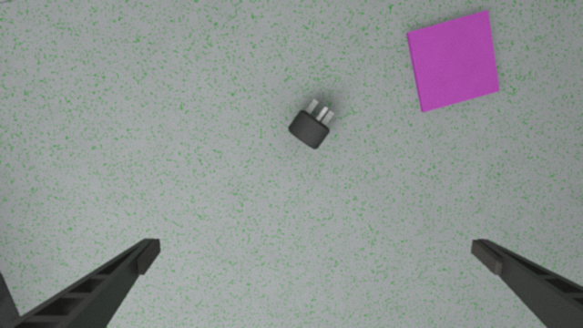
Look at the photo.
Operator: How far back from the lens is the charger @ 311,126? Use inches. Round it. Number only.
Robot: 16
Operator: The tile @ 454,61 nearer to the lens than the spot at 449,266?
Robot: Yep.
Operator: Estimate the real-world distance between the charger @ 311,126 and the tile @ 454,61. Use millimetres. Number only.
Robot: 181
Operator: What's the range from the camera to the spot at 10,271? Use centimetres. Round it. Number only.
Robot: 46
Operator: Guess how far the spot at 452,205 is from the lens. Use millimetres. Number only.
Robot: 473
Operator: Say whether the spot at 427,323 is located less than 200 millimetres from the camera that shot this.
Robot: Nope.
